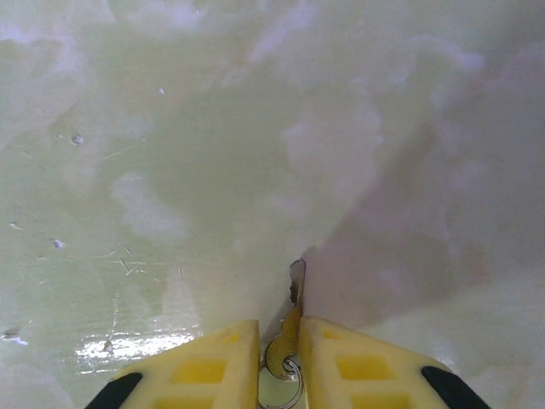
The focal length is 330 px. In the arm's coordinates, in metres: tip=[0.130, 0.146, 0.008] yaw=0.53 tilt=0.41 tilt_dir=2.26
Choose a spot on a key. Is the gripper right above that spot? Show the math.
Key: pixel (295, 307)
Going straight down, the gripper lands at: (281, 330)
Error right in the picture ≈ 0.004 m
Error up in the picture ≈ 0.007 m
Picture right, in the arm's axes = (cos(yaw), sin(yaw)) = (cos(0.53), sin(0.53)) = (0.863, 0.506)
Picture up, in the arm's axes = (-sin(yaw), cos(yaw)) = (-0.506, 0.863)
Move = error right * picture right + error up * picture up = 0.004 * (0.863, 0.506) + 0.007 * (-0.506, 0.863) = (0.000, 0.008) m
Goal = tip + move = (0.130, 0.146) + (0.000, 0.008) = (0.130, 0.154) m
Distance to move = sqrt(0.000^2 + 0.008^2) = 0.008 m
Lined up (within 0.02 m)? 0.008 < 0.02, so yes
